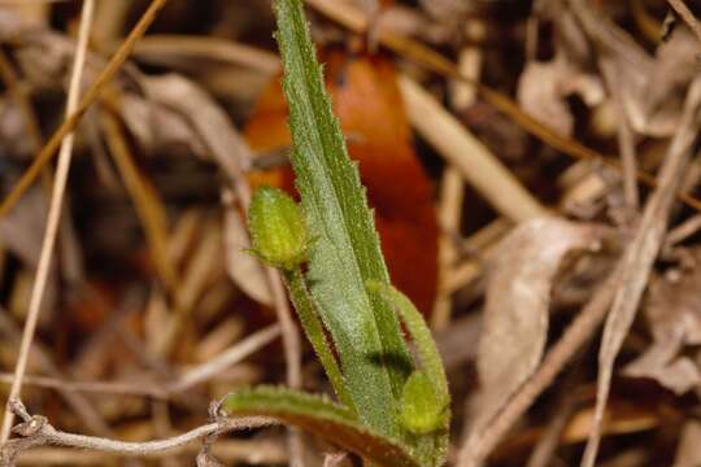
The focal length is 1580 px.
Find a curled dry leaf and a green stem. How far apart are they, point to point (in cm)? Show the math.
Curled dry leaf: at (523, 302), depth ≈ 12.8 cm
Green stem: at (317, 334), depth ≈ 10.0 cm
Difference in the image plane ≈ 1.6 cm
Depth difference = 12.8 - 10.0 = 2.8 cm
Total distance = √(difference in the image plane² + depth difference²) = √(1.6² + 2.8²) = 3.2 cm
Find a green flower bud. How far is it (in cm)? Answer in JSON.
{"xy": [277, 228], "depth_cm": 9.6}
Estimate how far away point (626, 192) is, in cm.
13.4
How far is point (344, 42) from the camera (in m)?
0.149
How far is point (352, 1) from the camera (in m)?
0.151
